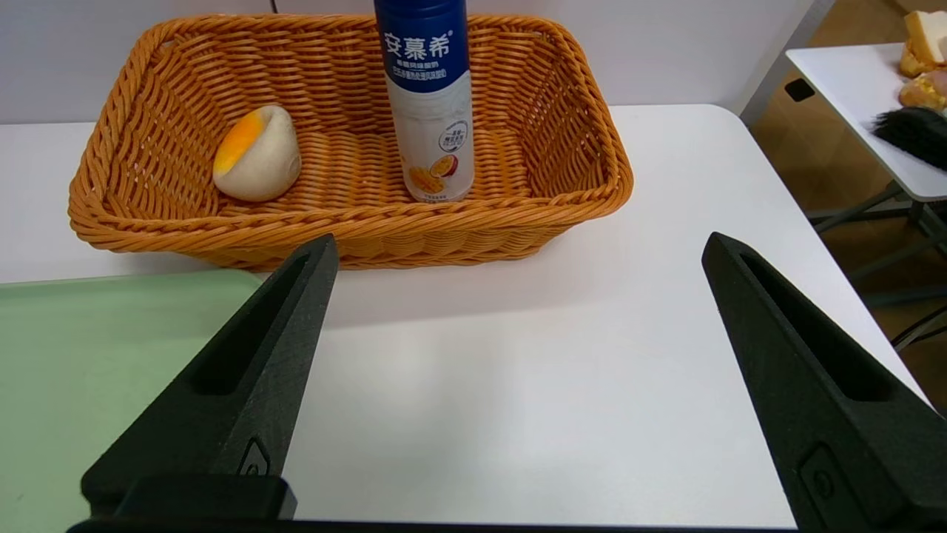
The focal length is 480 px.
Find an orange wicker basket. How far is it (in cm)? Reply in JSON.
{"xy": [562, 200], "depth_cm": 26.7}
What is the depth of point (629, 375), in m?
0.309
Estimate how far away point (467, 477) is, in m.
0.266
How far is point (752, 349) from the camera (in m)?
0.102
